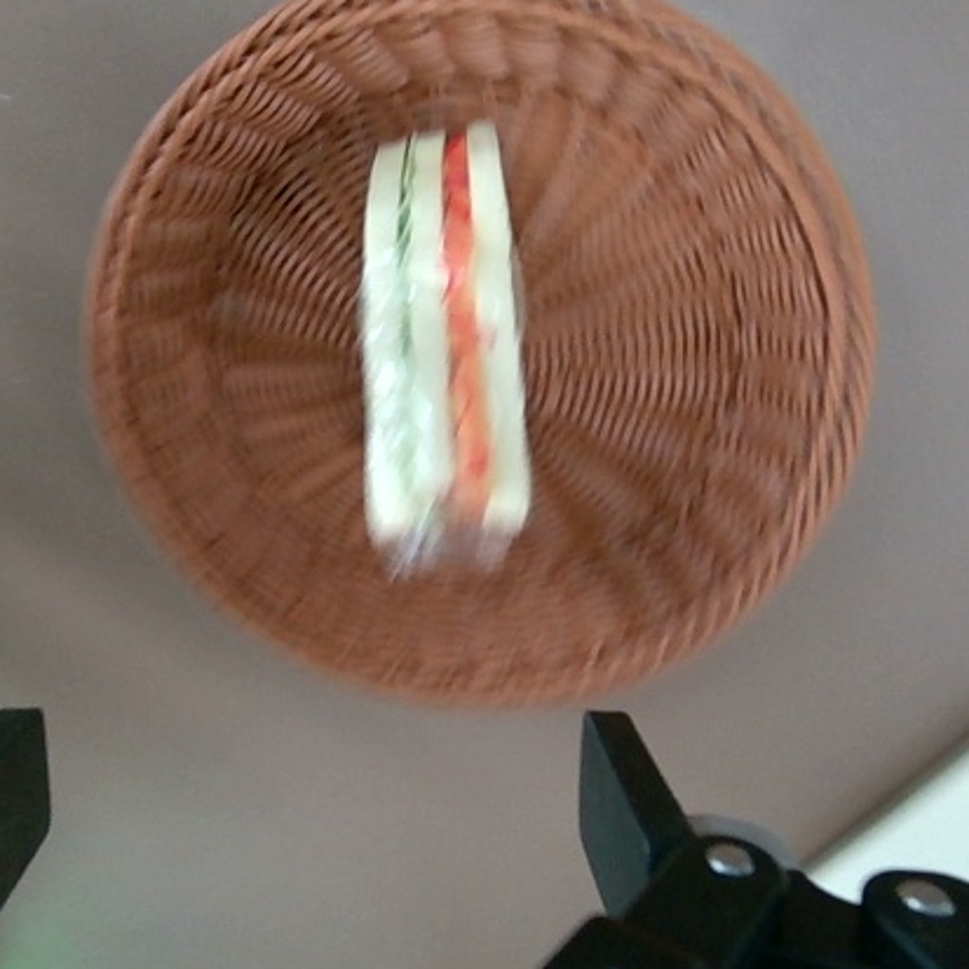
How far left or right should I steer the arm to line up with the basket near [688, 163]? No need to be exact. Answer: Right 0.12 metres.
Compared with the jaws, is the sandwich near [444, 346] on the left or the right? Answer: Right.
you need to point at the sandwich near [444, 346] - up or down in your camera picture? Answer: Up.
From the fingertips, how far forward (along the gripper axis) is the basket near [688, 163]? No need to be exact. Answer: 0.19 metres.
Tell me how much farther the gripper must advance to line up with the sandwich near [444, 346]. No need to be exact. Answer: 0.14 metres.
